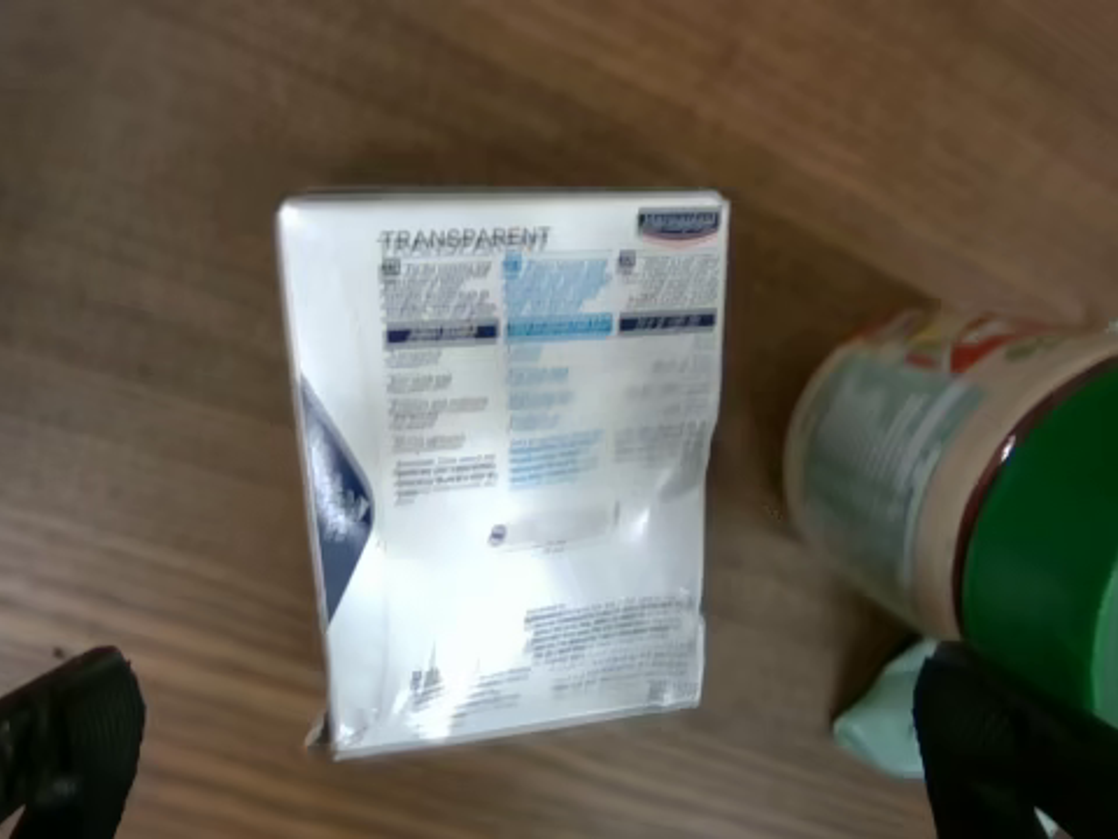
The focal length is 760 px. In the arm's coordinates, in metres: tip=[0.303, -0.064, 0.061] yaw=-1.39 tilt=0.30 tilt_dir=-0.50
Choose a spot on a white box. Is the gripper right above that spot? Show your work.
White box: pixel (511, 476)
Spot straight below the gripper: (474, 536)
Offset right in the image ≈ 0.007 m
Offset up in the image ≈ 0.012 m
Image right, in the arm's axes = (cos(yaw), sin(yaw)) = (cos(-1.39), sin(-1.39)) = (0.180, -0.984)
Image up, in the arm's axes = (-sin(yaw), cos(yaw)) = (0.984, 0.180)
Move = offset right · image right + offset up · image up = 0.007 · (0.180, -0.984) + 0.012 · (0.984, 0.180) = (0.013, -0.005) m
New position = tip + move = (0.303, -0.064) + (0.013, -0.005) = (0.316, -0.069) m
Length of the move = √(0.013² + (-0.005)²) = 0.014 m
Lined up (within 0.02 m)? 0.014 < 0.02, so yes
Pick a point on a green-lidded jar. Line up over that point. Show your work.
Green-lidded jar: pixel (1091, 548)
Spot straight below the gripper: (474, 536)
Offset right in the image ≈ 0.077 m
Offset up in the image ≈ 0.015 m
Image right, in the arm's axes = (cos(yaw), sin(yaw)) = (cos(-1.39), sin(-1.39)) = (0.180, -0.984)
Image up, in the arm's axes = (-sin(yaw), cos(yaw)) = (0.984, 0.180)
Move = offset right · image right + offset up · image up = 0.077 · (0.180, -0.984) + 0.015 · (0.984, 0.180) = (0.029, -0.073) m
New position = tip + move = (0.303, -0.064) + (0.029, -0.073) = (0.332, -0.137) m
Length of the move = √(0.029² + (-0.073)²) = 0.079 m
Lined up before moving (within 0.02 m)? 0.079 ≥ 0.02, so no
